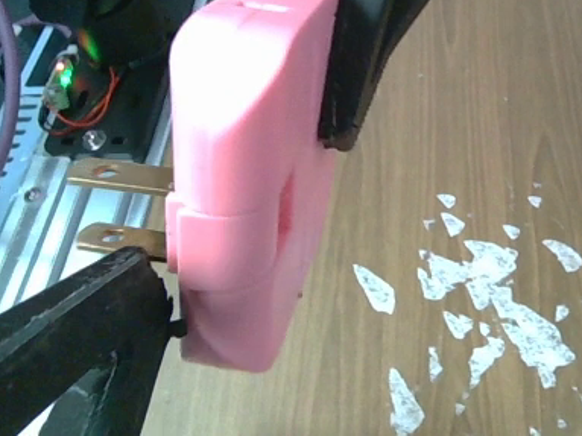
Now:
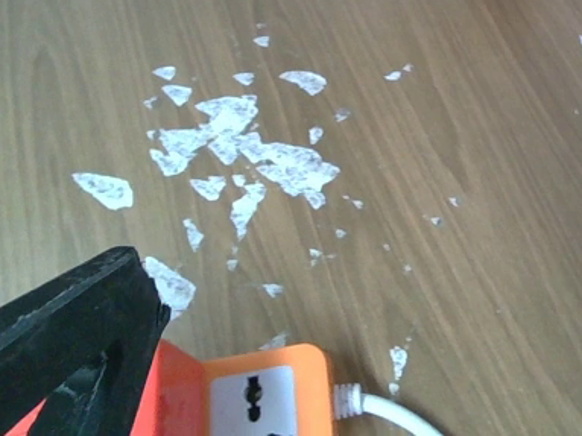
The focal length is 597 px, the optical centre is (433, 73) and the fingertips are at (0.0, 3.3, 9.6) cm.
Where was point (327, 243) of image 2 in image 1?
[547, 428]
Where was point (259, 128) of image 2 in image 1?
[513, 285]
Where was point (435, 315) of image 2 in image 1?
out of view
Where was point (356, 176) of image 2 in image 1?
out of view
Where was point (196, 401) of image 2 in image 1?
out of view
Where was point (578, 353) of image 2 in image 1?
out of view
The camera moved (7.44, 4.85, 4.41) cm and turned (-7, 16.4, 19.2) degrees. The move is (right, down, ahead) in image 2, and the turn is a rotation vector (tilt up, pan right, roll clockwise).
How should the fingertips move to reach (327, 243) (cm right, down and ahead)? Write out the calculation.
Same point in image 1: (547, 428)
Lens distortion: small
Without the rotation = (547, 428) rotated by (7, -16.4, -19.2) degrees = (465, 302)
Parallax in x = 465 − 327 = 138 px
Pixels from centre = 465 − 433 = 32 px
Depth = (focal length × move right − pixels from centre × move ahead) / parallax = (597 × 7.44 − 32 × 4.41) / 138 = (4441.68 − 141.12) / 138 = 4300.56 / 138 = 31.2 cm
Right of the camera = (x − centre x) × depth / focal length = (327 − 433) × 31.2 / 597 = -5.5 cm
Down from the camera = (y − centre y) × depth / focal length = (243 − 73) × 31.2 / 597 = 8.9 cm
Offset = (right, down, depth) − fingertips = (-5.5, 8.9, 31.2) − (0.0, 3.3, 9.6) = (-5.5, 5.6, 21.6) cm
Between the fingers? no
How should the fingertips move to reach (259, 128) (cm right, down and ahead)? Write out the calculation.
Same point in image 1: (513, 285)
Lens distortion: small
Without the rotation = (513, 285) rotated by (7, -16.4, -19.2) degrees = (395, 197)
Parallax in x = 395 − 259 = 136 px
Pixels from centre = 395 − 433 = -38 px
Depth = (focal length × move right − pixels from centre × move ahead) / parallax = (597 × 7.44 − (-38) × 4.41) / 136 = (4441.68 − (-167.58)) / 136 = 4609.26 / 136 = 33.9 cm
Right of the camera = (x − centre x) × depth / focal length = (259 − 433) × 33.9 / 597 = -9.9 cm
Down from the camera = (y − centre y) × depth / focal length = (128 − 73) × 33.9 / 597 = 3.1 cm
Offset = (right, down, depth) − fingertips = (-9.9, 3.1, 33.9) − (0.0, 3.3, 9.6) = (-9.9, -0.2, 24.3) cm
Between the fingers? no
